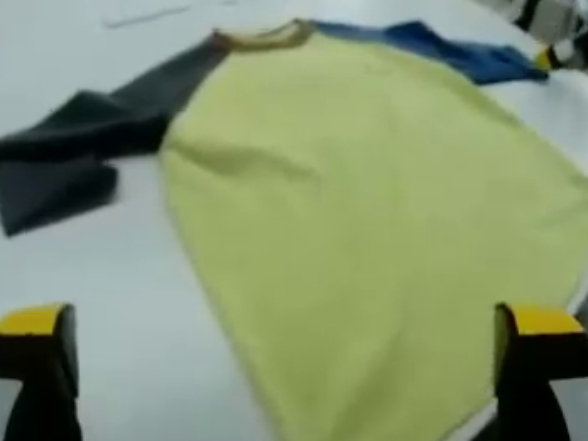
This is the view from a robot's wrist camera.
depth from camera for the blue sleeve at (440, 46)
41.2 cm

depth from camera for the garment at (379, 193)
25.3 cm

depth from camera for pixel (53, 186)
21.9 cm

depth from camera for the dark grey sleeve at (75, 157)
23.9 cm

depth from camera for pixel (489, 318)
20.0 cm

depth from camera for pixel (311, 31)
40.0 cm

